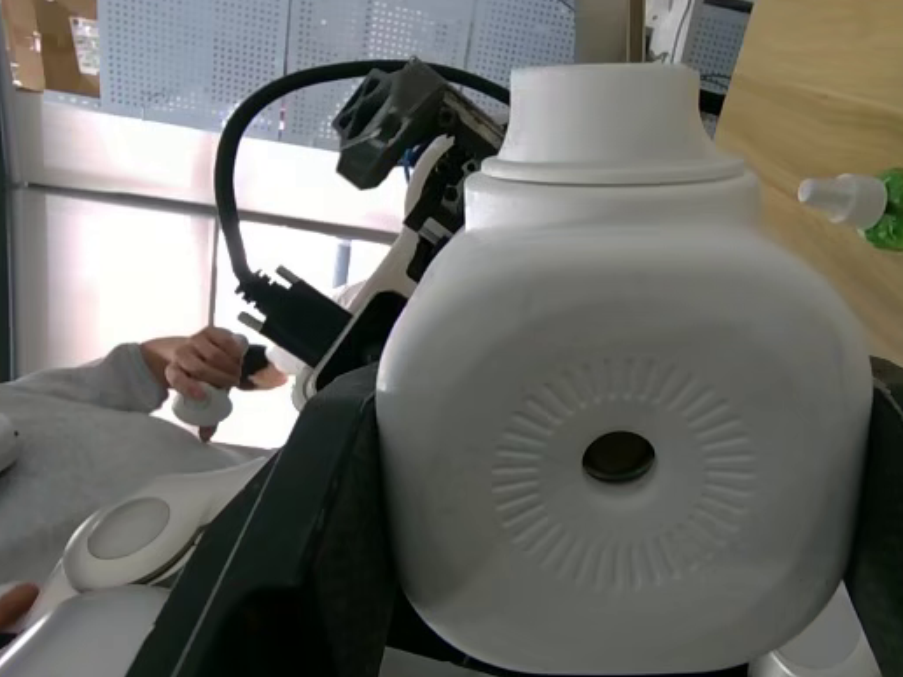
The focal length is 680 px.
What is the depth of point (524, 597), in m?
0.082
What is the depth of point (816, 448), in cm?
7.5
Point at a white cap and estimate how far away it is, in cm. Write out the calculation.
Location: (853, 198)
Opposite edges: (842, 175), (842, 221)
Apparent span = 221 - 175 = 46 px
True span ≈ 2.5 cm
Depth = focal length × true span / apparent span = 680 × 2.5 / 46 = 37.0 cm
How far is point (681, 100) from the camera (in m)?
0.077
